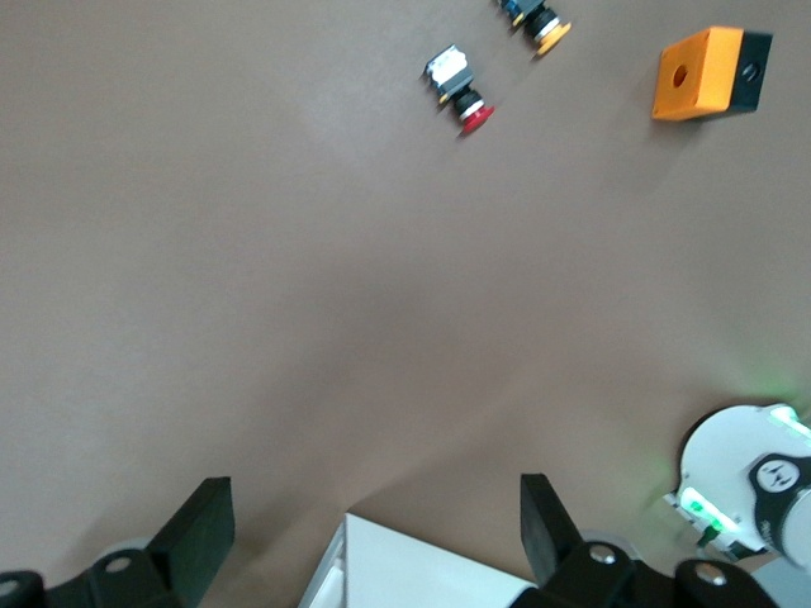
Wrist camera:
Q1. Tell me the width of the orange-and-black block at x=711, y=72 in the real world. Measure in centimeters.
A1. Approximately 9.9 cm.

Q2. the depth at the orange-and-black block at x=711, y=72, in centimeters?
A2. Approximately 46.5 cm.

